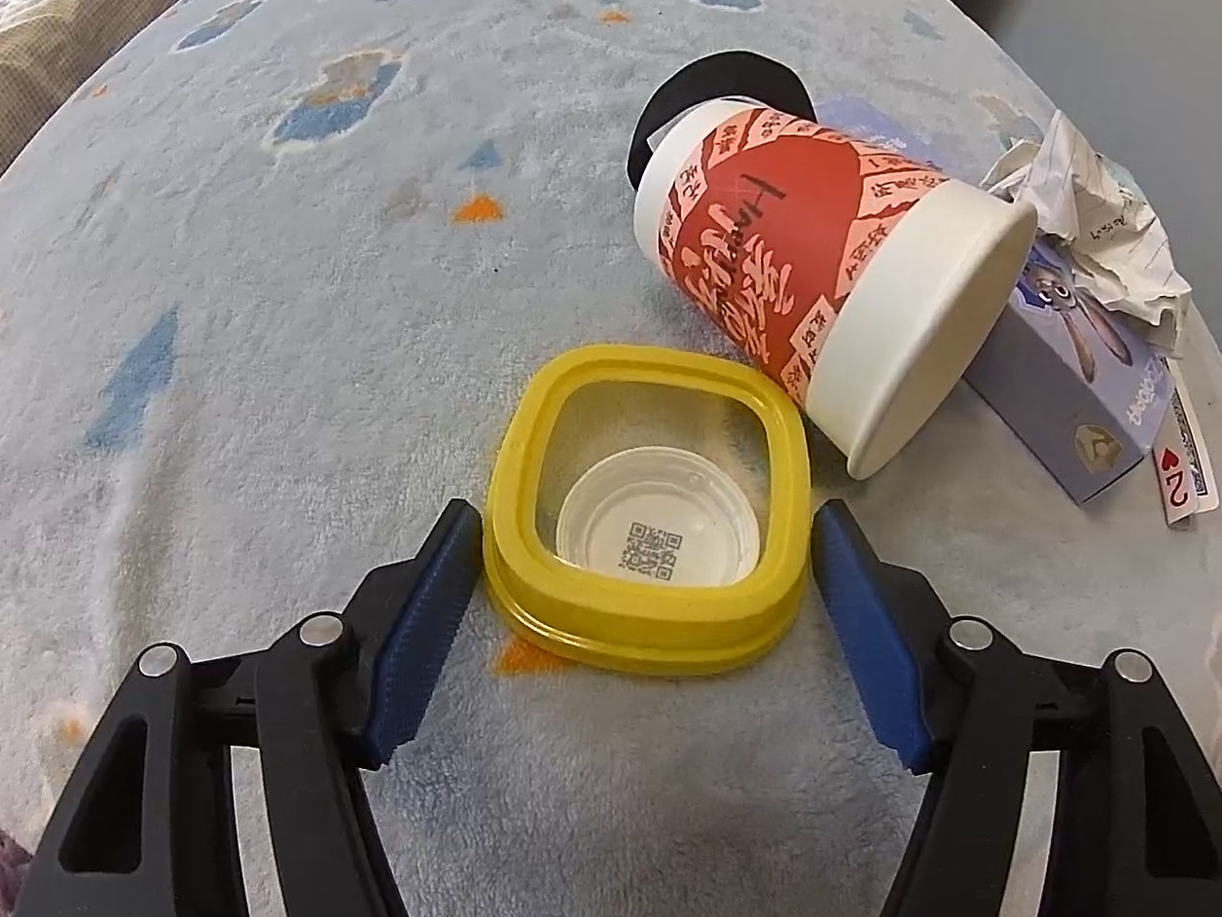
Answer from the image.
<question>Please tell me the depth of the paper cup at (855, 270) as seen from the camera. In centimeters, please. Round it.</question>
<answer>The paper cup at (855, 270) sits about 10 cm away.</answer>
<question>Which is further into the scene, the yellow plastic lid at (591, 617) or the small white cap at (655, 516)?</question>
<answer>The small white cap is the more distant one.</answer>
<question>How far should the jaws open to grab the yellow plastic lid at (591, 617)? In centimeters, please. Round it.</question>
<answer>I'd say 6 cm.</answer>
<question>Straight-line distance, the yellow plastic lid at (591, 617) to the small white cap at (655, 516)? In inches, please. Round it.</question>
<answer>Looks like 1 in.</answer>
